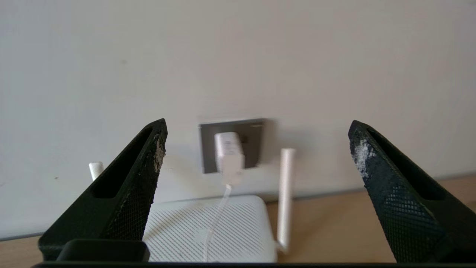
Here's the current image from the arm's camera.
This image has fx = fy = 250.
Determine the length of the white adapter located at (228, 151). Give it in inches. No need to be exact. around 3 inches
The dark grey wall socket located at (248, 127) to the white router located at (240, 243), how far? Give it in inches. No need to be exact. around 7 inches
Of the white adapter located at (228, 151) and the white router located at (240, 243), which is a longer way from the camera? the white router
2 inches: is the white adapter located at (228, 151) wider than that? no
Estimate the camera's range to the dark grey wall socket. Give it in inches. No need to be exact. around 13 inches
